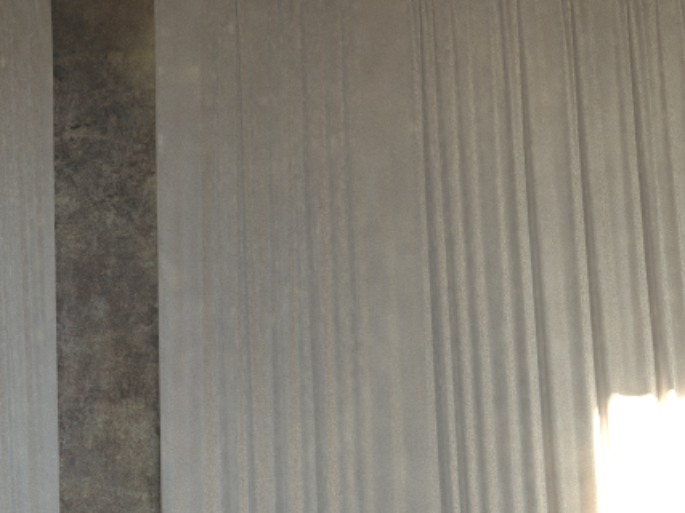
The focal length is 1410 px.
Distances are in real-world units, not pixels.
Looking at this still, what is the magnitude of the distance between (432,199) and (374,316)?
1290mm

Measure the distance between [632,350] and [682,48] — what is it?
10.4 ft

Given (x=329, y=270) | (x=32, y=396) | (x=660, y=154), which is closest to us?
(x=32, y=396)

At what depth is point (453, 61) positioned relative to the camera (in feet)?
47.1

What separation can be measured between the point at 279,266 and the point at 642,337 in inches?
138

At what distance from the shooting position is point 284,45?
1410 centimetres

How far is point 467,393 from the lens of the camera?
1312cm

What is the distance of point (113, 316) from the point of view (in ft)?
42.9

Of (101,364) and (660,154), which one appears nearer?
(101,364)

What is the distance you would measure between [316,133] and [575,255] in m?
2.70

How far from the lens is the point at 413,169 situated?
13.9 metres

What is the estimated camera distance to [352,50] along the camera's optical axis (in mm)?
14207

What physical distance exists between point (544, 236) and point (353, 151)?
1.98 m

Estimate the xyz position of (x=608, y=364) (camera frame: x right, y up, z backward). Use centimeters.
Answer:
(250, -102, -1340)

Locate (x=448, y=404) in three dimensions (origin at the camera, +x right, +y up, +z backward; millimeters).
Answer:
(976, -1351, -13011)

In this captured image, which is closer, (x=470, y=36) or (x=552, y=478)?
(x=552, y=478)

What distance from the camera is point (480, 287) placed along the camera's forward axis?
1353cm

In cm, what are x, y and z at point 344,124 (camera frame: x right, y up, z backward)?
(1, 122, -1396)

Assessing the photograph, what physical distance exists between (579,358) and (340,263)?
7.91 feet

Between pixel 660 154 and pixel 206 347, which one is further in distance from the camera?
pixel 660 154

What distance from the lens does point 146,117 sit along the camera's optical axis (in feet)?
45.4

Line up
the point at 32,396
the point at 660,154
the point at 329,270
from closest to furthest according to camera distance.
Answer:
the point at 32,396 < the point at 329,270 < the point at 660,154

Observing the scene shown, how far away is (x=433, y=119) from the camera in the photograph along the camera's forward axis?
1403 centimetres
